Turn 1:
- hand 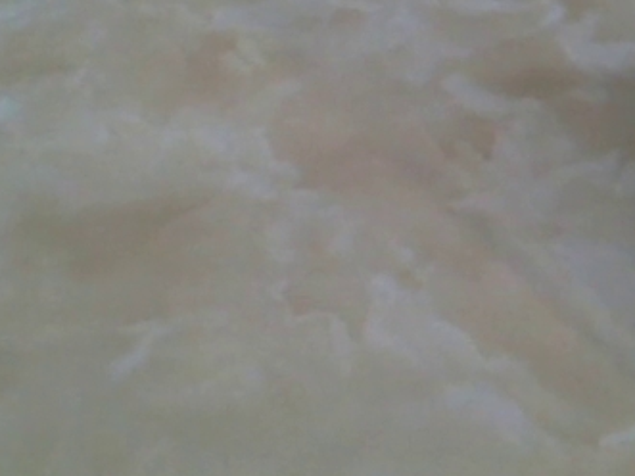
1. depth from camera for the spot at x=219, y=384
Estimated at 0.184 m.
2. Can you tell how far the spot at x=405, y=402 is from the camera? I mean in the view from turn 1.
About 0.180 m.
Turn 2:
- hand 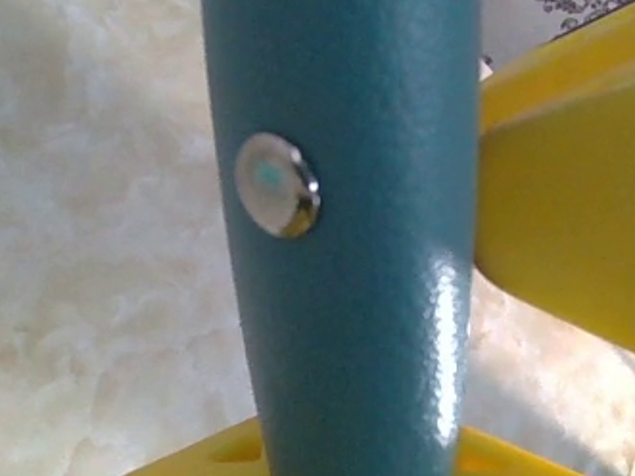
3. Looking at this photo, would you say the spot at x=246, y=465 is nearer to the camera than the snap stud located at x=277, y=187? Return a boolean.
false
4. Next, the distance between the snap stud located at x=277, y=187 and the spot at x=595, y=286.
approx 0.036 m
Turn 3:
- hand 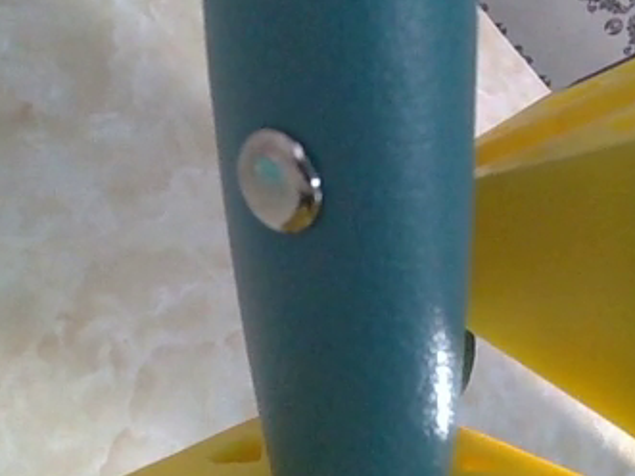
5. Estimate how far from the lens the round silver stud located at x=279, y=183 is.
It's roughly 0.044 m from the lens.
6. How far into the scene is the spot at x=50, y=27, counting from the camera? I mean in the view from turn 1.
0.275 m from the camera.
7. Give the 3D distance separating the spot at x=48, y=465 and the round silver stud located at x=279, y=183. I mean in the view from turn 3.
Looks like 0.219 m.
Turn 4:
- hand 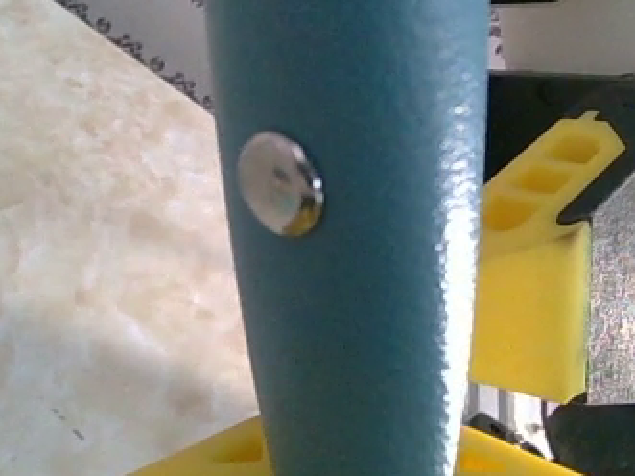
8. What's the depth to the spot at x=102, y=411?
0.392 m, roughly.
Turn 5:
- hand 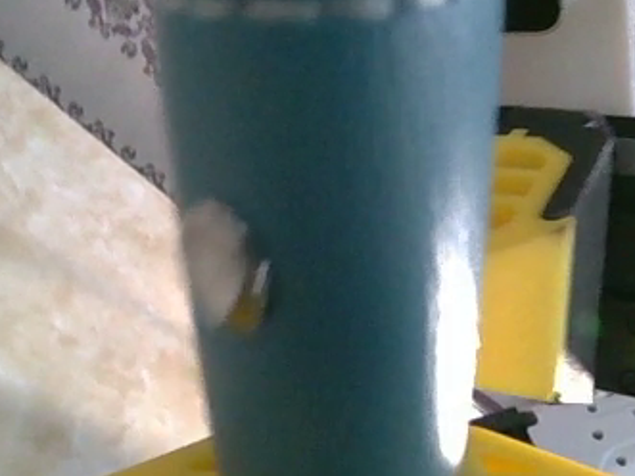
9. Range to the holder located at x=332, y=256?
Maybe 0.046 m.
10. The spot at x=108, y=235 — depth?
0.544 m, roughly.
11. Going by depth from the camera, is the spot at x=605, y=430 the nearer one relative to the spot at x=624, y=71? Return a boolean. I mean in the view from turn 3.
false
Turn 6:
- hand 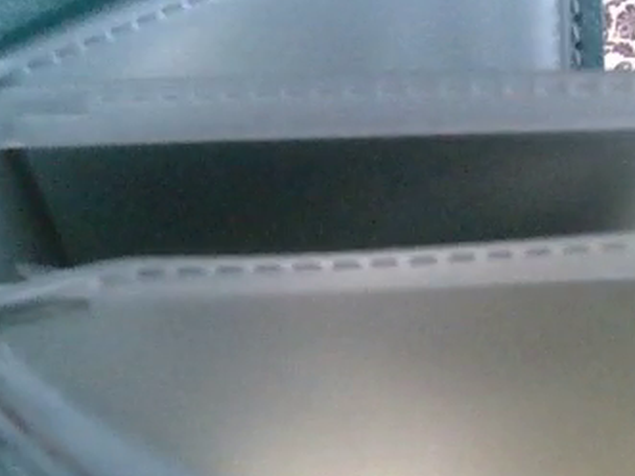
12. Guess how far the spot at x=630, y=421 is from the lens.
Around 0.063 m.
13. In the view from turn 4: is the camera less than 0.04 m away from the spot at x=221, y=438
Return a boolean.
false
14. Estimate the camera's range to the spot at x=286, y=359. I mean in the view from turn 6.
The depth is 0.058 m.
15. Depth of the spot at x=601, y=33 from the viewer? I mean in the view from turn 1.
About 0.272 m.
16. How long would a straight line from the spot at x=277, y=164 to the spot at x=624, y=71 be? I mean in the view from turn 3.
Around 0.090 m, point to point.
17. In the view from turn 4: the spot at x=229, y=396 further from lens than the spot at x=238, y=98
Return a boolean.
true
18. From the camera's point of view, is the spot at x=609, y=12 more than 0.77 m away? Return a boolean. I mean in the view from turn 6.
false
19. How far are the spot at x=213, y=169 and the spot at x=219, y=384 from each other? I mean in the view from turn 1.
approx 0.072 m
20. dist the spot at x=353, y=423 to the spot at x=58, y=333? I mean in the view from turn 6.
Roughly 0.024 m.
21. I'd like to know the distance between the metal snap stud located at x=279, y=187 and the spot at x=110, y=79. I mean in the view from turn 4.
About 0.576 m apart.
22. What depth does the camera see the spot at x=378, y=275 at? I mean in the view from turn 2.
Close to 0.045 m.
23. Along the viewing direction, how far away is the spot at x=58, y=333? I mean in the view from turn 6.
Roughly 0.055 m.
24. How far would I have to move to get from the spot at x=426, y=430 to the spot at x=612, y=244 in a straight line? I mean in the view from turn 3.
0.030 m
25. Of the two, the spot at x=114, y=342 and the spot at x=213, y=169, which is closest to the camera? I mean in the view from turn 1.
The spot at x=114, y=342 is closer to the camera.
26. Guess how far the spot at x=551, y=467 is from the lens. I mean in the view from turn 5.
Roughly 0.079 m.
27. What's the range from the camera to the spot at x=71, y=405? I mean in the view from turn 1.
It's about 0.181 m away.
